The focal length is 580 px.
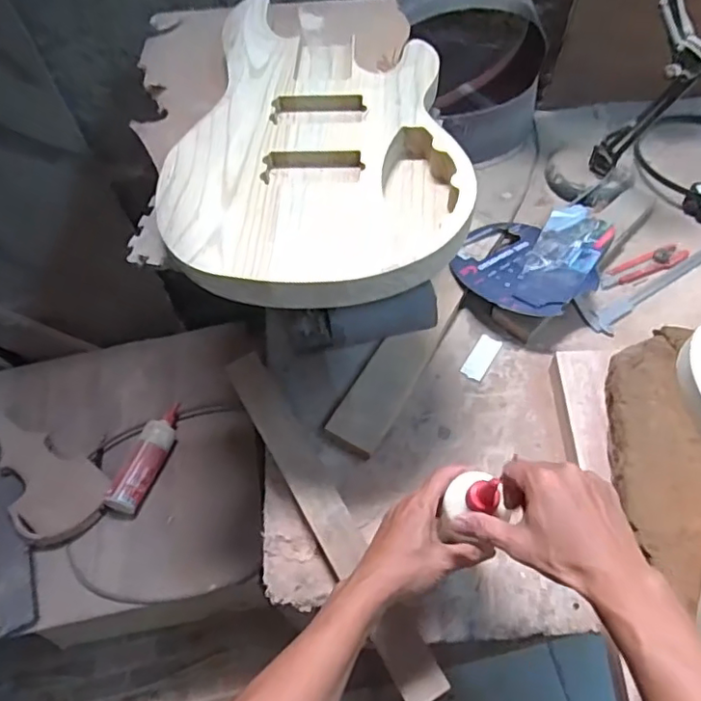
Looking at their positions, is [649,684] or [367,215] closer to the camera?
[649,684]

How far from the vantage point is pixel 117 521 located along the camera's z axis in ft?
3.630

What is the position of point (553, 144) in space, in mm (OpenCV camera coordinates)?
(364, -369, 1040)

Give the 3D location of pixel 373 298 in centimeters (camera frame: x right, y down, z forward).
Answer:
(2.3, -5.1, 56.6)

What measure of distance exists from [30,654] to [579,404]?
1.244 metres

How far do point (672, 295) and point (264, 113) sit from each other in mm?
642

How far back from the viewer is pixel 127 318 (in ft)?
4.564

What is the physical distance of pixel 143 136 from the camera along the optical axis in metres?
0.718

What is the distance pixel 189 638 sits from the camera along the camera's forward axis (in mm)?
1333

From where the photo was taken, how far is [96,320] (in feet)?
4.494

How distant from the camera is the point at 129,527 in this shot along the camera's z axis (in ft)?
3.634

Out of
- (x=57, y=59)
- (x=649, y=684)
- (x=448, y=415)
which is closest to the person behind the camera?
(x=649, y=684)

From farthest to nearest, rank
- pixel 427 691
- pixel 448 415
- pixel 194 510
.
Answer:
pixel 194 510 > pixel 448 415 > pixel 427 691

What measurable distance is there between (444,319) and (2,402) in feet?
3.421

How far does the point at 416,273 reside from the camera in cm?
55.5

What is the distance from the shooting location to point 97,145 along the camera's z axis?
109.3 centimetres

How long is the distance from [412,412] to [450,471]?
21.7cm

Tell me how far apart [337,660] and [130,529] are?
777mm

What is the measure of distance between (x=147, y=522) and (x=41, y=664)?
18.02 inches

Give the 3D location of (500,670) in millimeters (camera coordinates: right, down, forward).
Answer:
(323, 686, 1241)

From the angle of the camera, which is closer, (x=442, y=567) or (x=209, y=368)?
(x=442, y=567)

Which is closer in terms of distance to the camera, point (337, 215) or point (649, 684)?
point (649, 684)

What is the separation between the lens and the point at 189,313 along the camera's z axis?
144.6 centimetres
